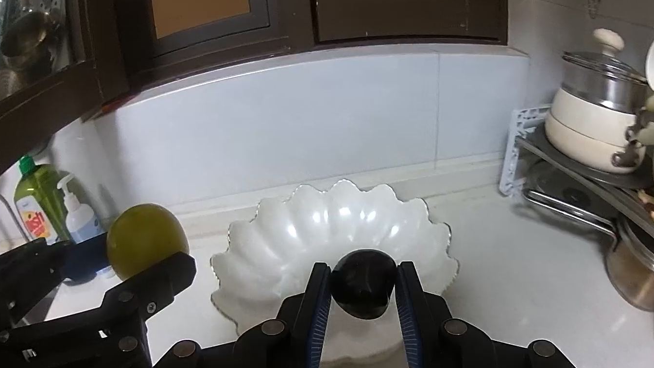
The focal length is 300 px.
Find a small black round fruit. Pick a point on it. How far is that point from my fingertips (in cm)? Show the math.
Where the fingertips would meet: at (365, 272), depth ≈ 12.9 cm
Small black round fruit: at (364, 281), depth ≈ 11.2 cm
Forward = object depth - fingertip depth = 11.2 - 12.9 = -1.7 cm
Right of the fingertips ≈ -0.1 cm
Down from the fingertips ≈ -0.1 cm
Straight-line distance = √(forward² + right² + down²) = √((-1.7)² + (-0.1)² + (-0.1)²) = 1.7 cm
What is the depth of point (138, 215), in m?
0.118
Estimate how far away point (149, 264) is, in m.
0.112
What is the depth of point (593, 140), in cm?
30.3
